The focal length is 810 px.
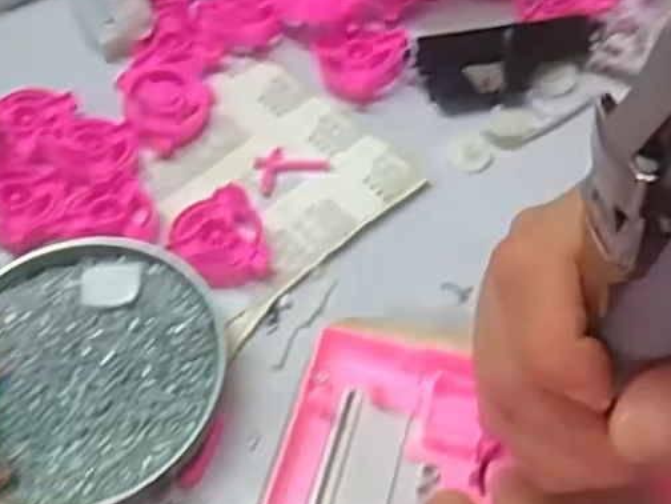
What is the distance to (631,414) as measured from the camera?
18.6 cm

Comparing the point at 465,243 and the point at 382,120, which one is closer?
the point at 465,243

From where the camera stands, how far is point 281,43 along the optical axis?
1.635 ft

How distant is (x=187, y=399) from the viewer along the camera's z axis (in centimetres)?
35.8

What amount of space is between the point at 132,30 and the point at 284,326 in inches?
8.63

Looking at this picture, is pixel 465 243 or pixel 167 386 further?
pixel 465 243

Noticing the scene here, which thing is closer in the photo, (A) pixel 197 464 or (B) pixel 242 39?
(A) pixel 197 464

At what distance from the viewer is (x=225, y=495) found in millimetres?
346

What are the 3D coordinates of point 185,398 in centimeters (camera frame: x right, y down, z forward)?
(-6.7, 6.6, 35.8)

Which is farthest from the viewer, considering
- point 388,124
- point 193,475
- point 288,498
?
point 388,124

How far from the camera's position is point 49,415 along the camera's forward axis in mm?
354

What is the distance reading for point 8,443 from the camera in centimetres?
34.1

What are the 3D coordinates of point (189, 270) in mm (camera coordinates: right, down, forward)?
(-70, 9, 387)

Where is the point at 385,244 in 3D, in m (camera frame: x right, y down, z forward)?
(0.025, -0.003, 0.415)

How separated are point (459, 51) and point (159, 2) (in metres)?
0.19

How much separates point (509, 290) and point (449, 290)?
209 mm

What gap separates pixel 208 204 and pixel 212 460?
5.27 inches

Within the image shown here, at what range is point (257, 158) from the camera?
1.472 feet

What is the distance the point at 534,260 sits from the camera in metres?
0.19

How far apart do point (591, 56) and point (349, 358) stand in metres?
0.25

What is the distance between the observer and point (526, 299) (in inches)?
7.50

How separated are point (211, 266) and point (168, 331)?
0.04 meters

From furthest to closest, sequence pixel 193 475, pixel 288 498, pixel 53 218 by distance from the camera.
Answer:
pixel 53 218 → pixel 193 475 → pixel 288 498
